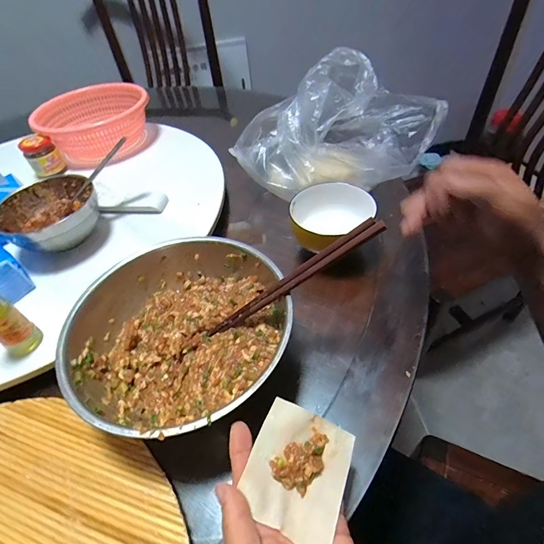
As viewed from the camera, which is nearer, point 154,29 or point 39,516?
point 39,516

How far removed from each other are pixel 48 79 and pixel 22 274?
1.281m

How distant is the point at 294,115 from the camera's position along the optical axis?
20.17 inches

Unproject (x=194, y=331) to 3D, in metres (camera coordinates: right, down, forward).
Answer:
(-0.086, 0.066, 0.378)

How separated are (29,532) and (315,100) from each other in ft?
1.813

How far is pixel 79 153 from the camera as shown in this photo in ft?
2.254

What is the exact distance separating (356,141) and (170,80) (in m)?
1.019

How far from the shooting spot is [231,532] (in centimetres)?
21.4

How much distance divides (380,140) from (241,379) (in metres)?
0.493

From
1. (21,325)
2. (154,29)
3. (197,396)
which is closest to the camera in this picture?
(197,396)

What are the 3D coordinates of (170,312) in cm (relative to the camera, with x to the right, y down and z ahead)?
(-11.7, 4.7, 39.3)

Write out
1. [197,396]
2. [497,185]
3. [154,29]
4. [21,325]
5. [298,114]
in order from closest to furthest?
1. [497,185]
2. [197,396]
3. [21,325]
4. [298,114]
5. [154,29]

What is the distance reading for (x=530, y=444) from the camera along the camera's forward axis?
101.1 centimetres

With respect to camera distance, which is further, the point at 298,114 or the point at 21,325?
the point at 298,114

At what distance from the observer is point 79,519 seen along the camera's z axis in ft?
0.934

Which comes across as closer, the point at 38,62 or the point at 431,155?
the point at 38,62

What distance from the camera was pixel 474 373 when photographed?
112.8 cm

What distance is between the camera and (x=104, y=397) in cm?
32.9

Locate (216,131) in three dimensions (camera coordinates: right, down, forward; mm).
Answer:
(-238, -607, 1467)

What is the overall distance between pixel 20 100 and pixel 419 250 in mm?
1617

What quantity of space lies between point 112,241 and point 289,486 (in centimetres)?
42.5

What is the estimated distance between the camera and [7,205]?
1.597 feet

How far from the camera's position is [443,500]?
17.26 inches
